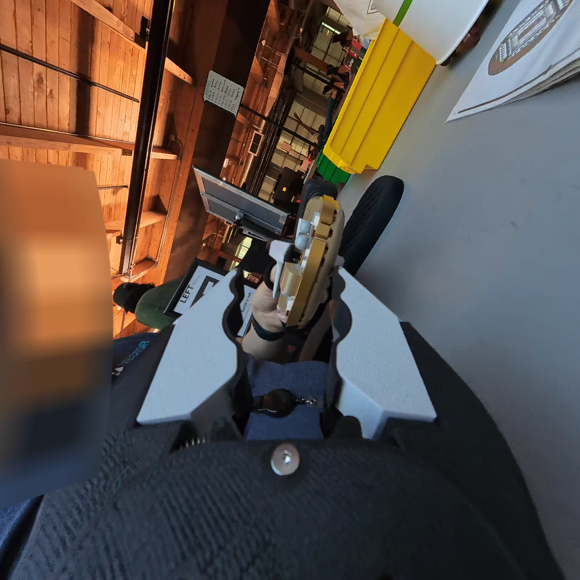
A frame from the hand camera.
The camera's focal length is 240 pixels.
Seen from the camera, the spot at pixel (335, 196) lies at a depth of 30.9cm.
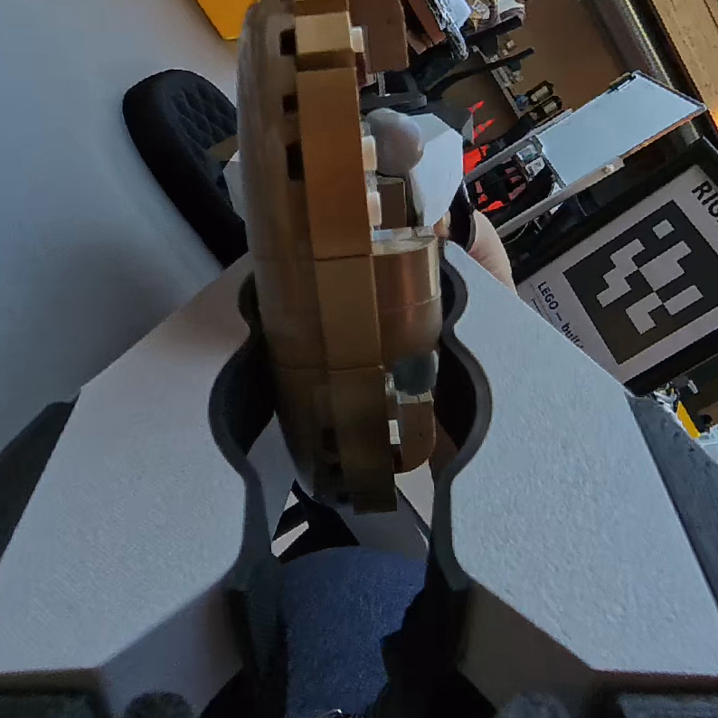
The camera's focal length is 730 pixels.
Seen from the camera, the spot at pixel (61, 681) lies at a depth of 6.5cm.
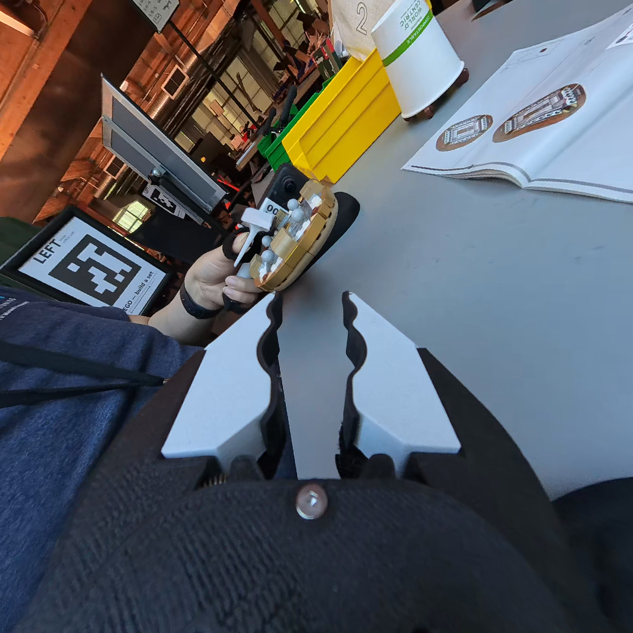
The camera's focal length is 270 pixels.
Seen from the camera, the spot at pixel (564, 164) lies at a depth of 18.9cm.
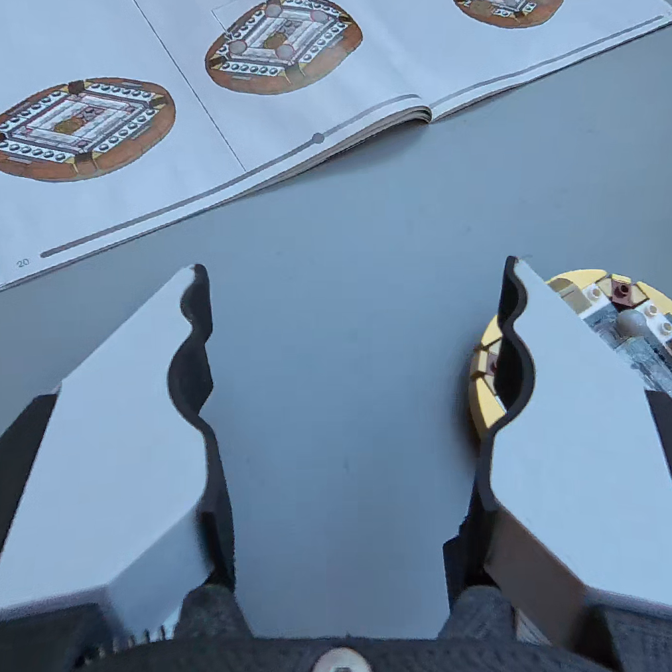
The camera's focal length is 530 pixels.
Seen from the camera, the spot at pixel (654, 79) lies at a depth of 27.7cm.
